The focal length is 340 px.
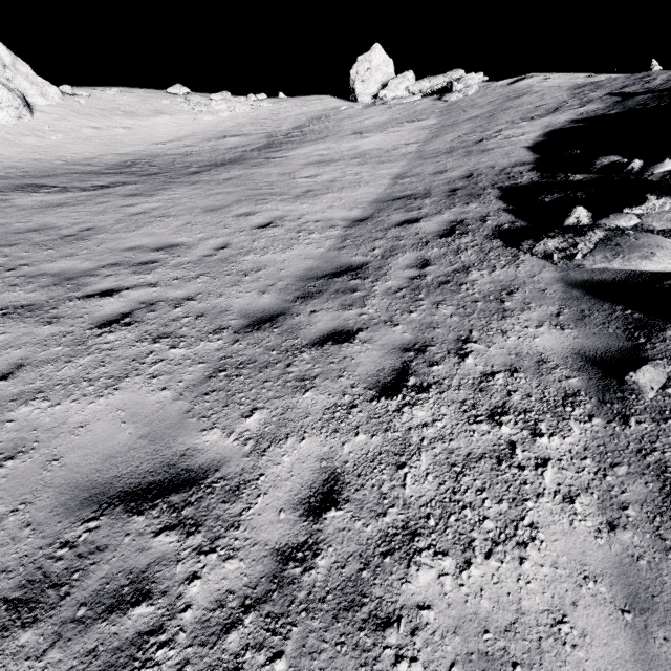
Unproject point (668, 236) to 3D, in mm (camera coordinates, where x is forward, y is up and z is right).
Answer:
(4801, 1418, 4763)

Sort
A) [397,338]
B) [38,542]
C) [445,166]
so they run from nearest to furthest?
[38,542]
[397,338]
[445,166]

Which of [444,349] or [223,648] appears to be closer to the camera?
[223,648]

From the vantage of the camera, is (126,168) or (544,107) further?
(126,168)

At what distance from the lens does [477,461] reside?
2.76m

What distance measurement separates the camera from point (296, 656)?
1906mm

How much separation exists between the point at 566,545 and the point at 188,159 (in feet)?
61.7

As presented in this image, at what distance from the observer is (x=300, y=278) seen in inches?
228

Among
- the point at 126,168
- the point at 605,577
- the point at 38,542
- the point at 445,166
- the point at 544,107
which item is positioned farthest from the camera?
the point at 126,168

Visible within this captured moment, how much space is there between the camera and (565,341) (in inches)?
149

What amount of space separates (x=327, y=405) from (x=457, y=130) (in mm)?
14539

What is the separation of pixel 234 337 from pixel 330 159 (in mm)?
11200

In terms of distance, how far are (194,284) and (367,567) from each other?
16.3 ft

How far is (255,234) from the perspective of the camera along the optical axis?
294 inches

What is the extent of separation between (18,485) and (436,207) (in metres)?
8.12

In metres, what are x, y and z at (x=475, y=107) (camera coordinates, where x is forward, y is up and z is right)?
(15.71, 10.68, 6.55)

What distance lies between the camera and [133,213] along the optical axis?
30.5 ft

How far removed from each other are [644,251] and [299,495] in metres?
5.34

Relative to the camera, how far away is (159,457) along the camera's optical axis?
296 centimetres

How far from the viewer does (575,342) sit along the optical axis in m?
3.75

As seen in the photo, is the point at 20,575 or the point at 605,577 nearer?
the point at 605,577

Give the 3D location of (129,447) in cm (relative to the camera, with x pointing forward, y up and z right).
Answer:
(309, -103, -189)

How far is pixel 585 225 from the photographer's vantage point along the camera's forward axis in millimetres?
5445
